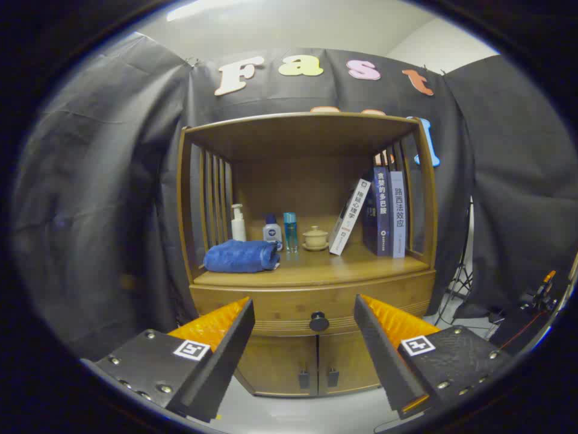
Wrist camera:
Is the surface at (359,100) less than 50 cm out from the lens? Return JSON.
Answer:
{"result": false}
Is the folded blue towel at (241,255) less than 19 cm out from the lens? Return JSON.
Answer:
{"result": false}
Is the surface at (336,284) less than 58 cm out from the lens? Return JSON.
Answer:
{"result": true}
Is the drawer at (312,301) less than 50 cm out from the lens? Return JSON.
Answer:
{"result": true}
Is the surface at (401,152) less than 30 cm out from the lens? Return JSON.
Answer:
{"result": false}
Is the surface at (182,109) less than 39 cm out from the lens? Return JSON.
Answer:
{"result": false}
